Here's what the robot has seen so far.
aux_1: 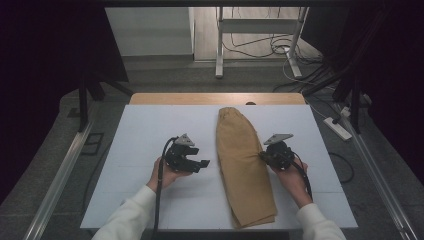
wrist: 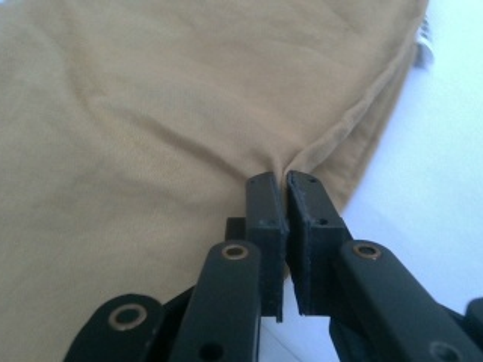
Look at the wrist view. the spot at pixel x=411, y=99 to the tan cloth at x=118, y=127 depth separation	4.0 centimeters
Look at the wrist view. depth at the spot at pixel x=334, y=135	12.8 centimeters
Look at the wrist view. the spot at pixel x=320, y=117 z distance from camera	13.5 centimeters
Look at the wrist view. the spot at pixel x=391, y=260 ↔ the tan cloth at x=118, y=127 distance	10.0 centimeters
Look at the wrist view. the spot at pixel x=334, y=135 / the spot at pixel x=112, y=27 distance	11.1 centimeters
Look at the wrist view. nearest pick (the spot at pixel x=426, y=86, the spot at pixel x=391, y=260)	The spot at pixel x=391, y=260
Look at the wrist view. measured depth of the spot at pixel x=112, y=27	15.1 centimeters
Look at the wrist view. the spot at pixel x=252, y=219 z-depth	8.0 centimeters
